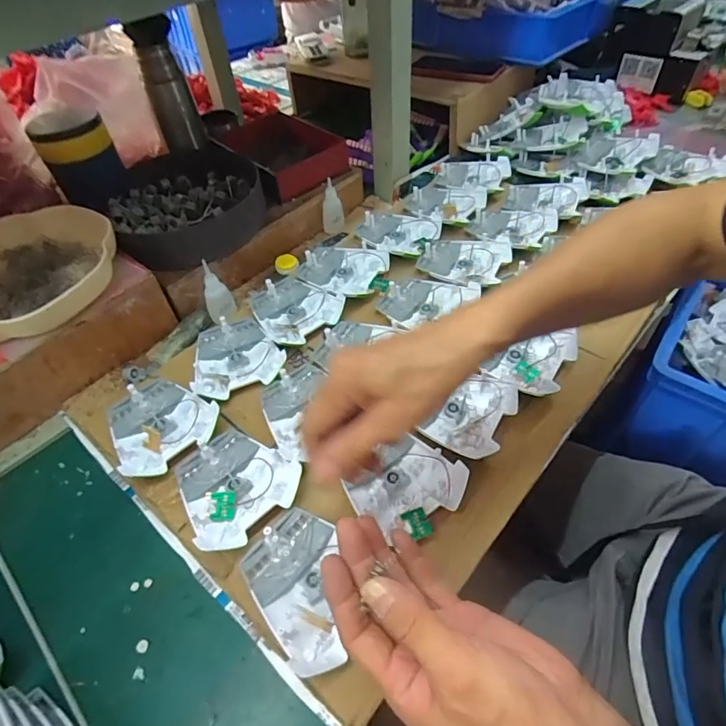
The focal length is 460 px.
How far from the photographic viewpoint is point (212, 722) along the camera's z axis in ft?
1.07

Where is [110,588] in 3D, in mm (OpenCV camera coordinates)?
(-214, 191, 389)

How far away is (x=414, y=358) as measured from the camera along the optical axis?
0.28 meters

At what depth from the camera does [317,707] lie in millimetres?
325

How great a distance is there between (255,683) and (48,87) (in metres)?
0.76

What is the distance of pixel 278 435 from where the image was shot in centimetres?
44.0

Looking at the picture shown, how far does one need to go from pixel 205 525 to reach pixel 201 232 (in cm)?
35.9

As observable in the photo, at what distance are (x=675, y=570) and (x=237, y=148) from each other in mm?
775

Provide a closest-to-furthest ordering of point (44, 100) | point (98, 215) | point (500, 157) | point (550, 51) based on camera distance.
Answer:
point (98, 215)
point (44, 100)
point (500, 157)
point (550, 51)

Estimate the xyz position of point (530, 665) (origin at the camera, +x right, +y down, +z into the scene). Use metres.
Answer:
(0.089, 0.160, 0.242)

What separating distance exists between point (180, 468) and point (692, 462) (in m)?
0.64

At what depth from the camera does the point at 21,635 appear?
0.36m

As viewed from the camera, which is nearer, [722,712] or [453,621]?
[453,621]

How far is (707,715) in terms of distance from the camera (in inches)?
13.48

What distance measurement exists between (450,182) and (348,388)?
56.4 cm

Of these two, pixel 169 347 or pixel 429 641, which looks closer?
pixel 429 641

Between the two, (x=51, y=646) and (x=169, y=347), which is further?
(x=169, y=347)

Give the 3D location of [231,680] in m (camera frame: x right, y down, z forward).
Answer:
(-0.098, 0.236, 0.342)

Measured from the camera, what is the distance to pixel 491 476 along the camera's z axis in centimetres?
41.7

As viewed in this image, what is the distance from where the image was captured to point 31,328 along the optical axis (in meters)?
0.45

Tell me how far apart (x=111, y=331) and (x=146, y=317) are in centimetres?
4.0

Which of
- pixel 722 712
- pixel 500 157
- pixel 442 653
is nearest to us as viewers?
pixel 442 653

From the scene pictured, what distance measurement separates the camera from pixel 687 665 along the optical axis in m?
0.37
